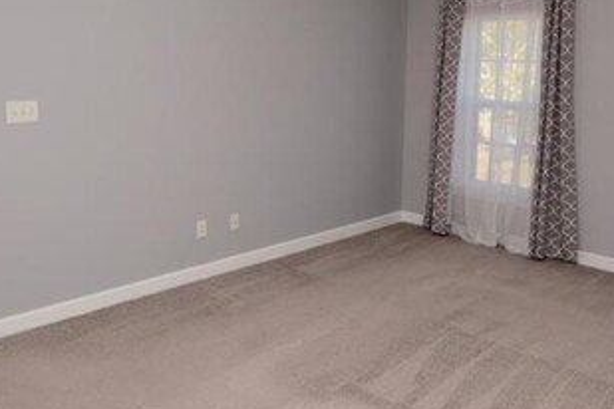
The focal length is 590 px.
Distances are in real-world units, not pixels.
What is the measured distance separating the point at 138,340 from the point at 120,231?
0.72m

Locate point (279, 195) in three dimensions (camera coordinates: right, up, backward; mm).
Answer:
(-218, 91, -4560)

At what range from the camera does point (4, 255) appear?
10.6ft

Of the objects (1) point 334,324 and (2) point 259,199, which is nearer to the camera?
(1) point 334,324

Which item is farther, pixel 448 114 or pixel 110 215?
pixel 448 114

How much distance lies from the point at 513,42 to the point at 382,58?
113 cm

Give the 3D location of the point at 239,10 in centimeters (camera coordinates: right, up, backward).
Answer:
(-47, 136, -393)

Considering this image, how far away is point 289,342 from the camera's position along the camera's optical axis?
10.8ft

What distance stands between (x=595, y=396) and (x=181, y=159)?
104 inches

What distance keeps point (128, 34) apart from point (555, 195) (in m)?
3.36

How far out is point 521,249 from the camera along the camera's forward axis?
15.9ft

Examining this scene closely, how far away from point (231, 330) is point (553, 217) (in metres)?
2.71

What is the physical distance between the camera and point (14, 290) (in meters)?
3.30

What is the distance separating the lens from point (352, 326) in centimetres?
351

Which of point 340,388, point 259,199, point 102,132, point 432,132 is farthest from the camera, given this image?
point 432,132

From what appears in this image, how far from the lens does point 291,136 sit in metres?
4.52

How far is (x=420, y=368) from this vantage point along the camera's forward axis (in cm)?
307

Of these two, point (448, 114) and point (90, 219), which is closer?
point (90, 219)

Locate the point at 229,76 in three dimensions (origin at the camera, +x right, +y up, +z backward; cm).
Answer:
(-54, 90, -399)

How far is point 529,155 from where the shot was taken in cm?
468

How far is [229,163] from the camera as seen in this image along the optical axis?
4.15 meters

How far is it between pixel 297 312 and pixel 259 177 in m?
1.14

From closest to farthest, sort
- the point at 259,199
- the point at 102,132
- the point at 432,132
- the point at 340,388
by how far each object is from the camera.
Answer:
the point at 340,388
the point at 102,132
the point at 259,199
the point at 432,132
